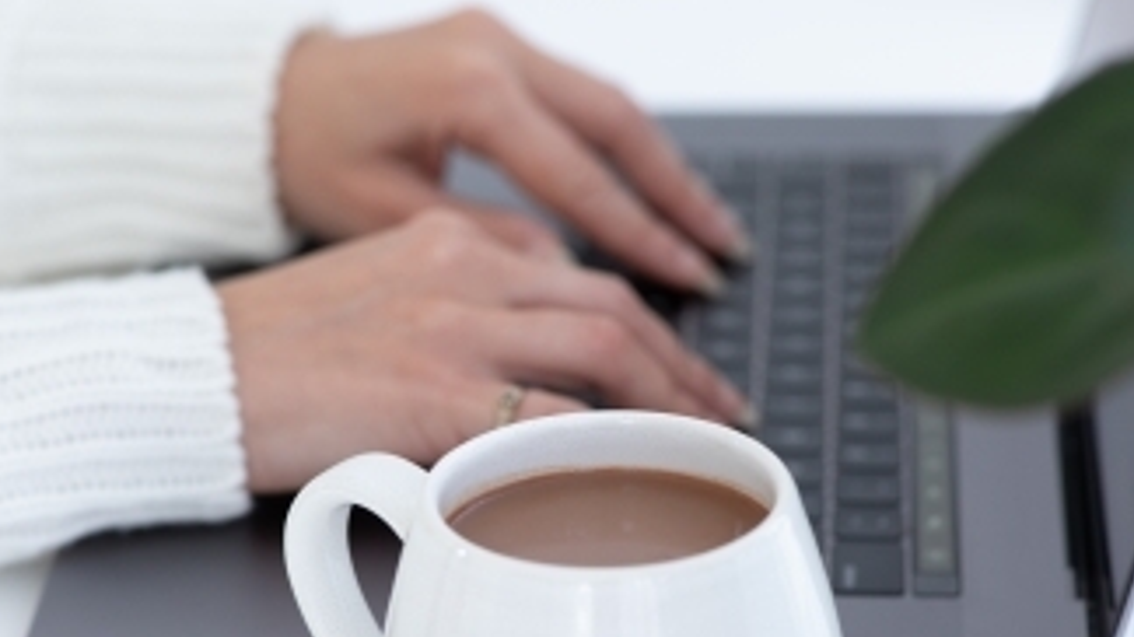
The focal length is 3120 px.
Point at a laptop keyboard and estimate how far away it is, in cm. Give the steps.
Location: (820, 372)
Edge pixels: (775, 162), (897, 596)
Apparent size = √((897 - 775)² + (596 - 162)²) = 451 px
Real size ≈ 14.1 cm
Depth = focal length · real size / apparent size = 3120 · 14.1 / 451 = 97.5 cm
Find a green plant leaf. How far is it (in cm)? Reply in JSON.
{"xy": [1044, 246], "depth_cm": 54.4}
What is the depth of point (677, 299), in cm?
105.3
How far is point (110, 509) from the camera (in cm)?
89.4
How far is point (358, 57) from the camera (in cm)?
109.1
